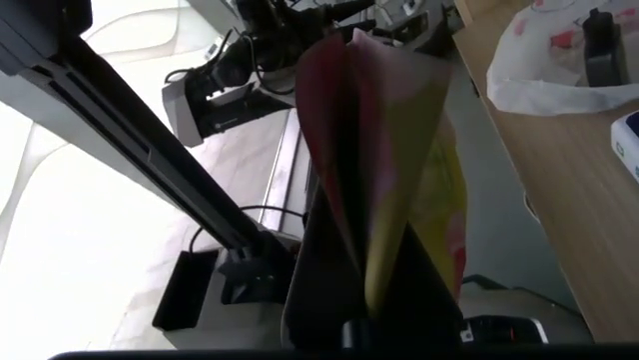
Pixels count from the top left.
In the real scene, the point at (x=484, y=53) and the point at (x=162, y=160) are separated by 29 in, point to point.
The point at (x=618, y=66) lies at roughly 17 in from the camera.
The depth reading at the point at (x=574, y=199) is 17 in.
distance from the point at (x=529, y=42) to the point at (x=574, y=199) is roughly 12 in
